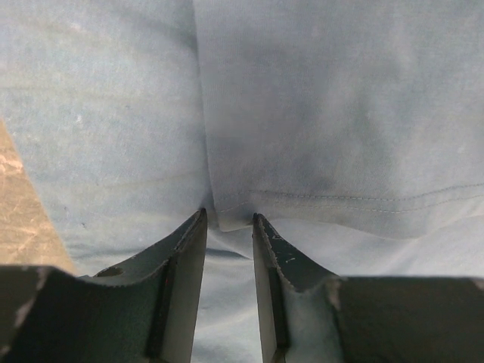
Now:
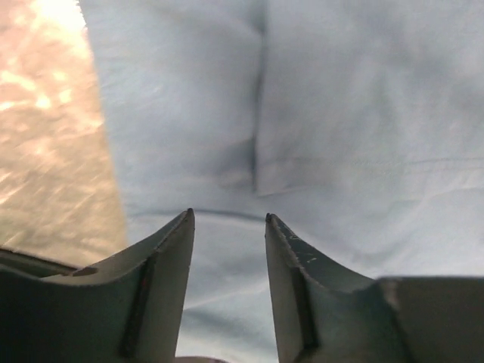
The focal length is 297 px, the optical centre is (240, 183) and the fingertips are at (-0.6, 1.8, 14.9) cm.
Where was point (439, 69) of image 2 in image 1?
[441, 82]
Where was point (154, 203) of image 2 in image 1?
[103, 242]
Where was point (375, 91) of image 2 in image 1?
[355, 112]
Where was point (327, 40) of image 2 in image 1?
[284, 52]
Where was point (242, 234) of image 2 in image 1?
[212, 267]
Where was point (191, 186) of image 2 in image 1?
[144, 223]
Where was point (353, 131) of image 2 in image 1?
[329, 162]
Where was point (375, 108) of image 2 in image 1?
[356, 133]
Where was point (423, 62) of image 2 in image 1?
[419, 73]
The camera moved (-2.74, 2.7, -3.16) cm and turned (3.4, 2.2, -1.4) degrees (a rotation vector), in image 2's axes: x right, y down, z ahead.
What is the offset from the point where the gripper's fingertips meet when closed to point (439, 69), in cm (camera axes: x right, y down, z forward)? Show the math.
Same point in image 1: (441, 82)
Lens distortion: small
Corrected for the turn = (441, 82) rotated by (-3.4, -2.2, 1.4) degrees = (424, 108)
Parallax in y = 108 − 69 = 39 px
Pixels from centre = 108 − 183 = -75 px
Depth = (focal length × move down − pixels from centre × move ahead) ÷ parallax = (297 × 2.7 − (-75) × (-3.16)) ÷ 39 = (801.9 − 237) ÷ 39 = 564.9 ÷ 39 = 14.5 cm
Right of the camera = (x − centre x) × depth ÷ focal length = (439 − 240) × 14.5 ÷ 297 = 9.7 cm
Down from the camera = (y − centre y) × depth ÷ focal length = (69 − 183) × 14.5 ÷ 297 = -5.6 cm
From the fingertips = (right, down, depth) − fingertips = (9.7, -5.6, 14.5) − (-0.6, 1.8, 14.9) = (10.3, -7.4, -0.4) cm
Between the fingers? no
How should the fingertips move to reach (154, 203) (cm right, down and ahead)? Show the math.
Same point in image 1: (103, 242)
Lens distortion: small
Corrected for the turn = (103, 242) rotated by (-3.4, -2.2, 1.4) degrees = (85, 258)
Parallax in x = 85 − 154 = -69 px
Pixels from centre = 85 − 240 = -155 px
Depth = (focal length × move right − pixels from centre × move ahead) ÷ parallax = (297 × (-2.74) − (-155) × (-3.16)) ÷ (-69) = (-813.78 − 489.8) ÷ (-69) = -1303.58 ÷ (-69) = 18.9 cm
Right of the camera = (x − centre x) × depth ÷ focal length = (154 − 240) × 18.9 ÷ 297 = -5.5 cm
Down from the camera = (y − centre y) × depth ÷ focal length = (203 − 183) × 18.9 ÷ 297 = 1.3 cm
From the fingertips = (right, down, depth) − fingertips = (-5.5, 1.3, 18.9) − (-0.6, 1.8, 14.9) = (-4.9, -0.5, 4.0) cm
Between the fingers? no
